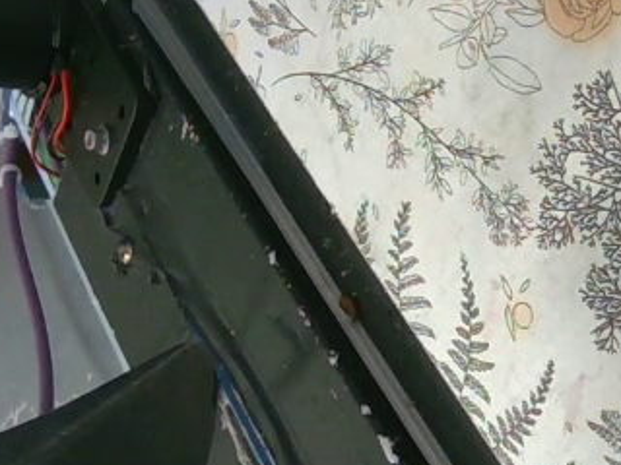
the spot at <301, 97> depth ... 31 centimetres
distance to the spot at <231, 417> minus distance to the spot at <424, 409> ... 7 centimetres
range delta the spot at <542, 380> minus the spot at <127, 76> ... -17 centimetres
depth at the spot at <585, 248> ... 21 centimetres
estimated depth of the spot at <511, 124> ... 23 centimetres
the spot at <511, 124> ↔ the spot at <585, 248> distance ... 4 centimetres
